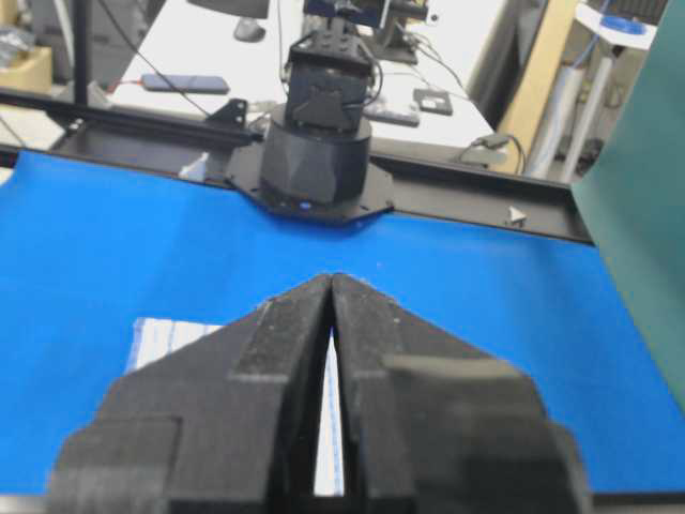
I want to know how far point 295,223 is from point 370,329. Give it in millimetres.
about 685 mm

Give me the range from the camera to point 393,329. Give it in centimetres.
about 10.5 cm

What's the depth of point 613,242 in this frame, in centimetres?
about 80.6 cm

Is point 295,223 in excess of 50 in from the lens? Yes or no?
no

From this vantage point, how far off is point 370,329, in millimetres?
about 105 mm

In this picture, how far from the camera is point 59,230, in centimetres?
about 68.7 cm

